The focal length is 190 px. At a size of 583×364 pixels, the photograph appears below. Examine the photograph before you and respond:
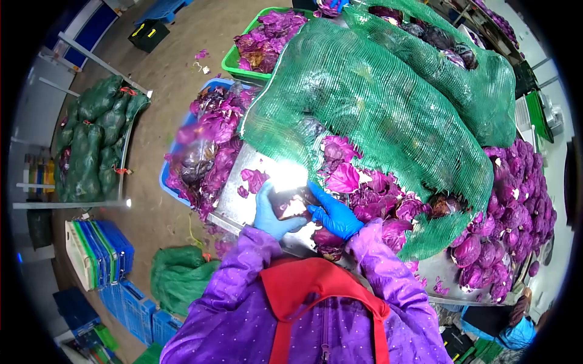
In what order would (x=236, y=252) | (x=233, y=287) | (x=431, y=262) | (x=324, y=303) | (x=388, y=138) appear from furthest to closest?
(x=431, y=262) > (x=388, y=138) > (x=236, y=252) > (x=233, y=287) > (x=324, y=303)

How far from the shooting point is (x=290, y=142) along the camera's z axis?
486 mm

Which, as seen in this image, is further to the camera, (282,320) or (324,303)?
(324,303)

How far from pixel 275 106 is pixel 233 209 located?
0.306 meters

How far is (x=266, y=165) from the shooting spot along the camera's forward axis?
0.523 m

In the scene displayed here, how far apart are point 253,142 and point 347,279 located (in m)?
0.395

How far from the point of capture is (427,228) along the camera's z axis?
43.0 cm

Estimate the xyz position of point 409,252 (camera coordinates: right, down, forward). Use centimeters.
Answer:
(35.4, 21.0, 46.5)

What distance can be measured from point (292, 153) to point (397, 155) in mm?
296

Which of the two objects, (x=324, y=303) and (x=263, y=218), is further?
(x=263, y=218)

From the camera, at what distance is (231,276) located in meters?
0.334

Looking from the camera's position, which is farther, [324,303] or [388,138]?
[388,138]

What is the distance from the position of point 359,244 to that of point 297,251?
8.99 inches

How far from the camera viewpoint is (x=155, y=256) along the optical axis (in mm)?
1103

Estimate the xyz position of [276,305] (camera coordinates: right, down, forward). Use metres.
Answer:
(-0.023, 0.163, 0.212)

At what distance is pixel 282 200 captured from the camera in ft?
1.371

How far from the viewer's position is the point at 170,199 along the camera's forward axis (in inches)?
47.94

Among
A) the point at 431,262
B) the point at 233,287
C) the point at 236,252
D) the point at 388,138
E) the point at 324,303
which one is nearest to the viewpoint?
the point at 324,303

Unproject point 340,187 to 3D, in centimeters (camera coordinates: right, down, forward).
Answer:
(12.7, 1.0, 49.4)

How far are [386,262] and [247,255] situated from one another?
0.915ft

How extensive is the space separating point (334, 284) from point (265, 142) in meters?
0.378

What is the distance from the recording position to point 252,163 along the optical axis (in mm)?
522

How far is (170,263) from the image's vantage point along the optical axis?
3.712 feet
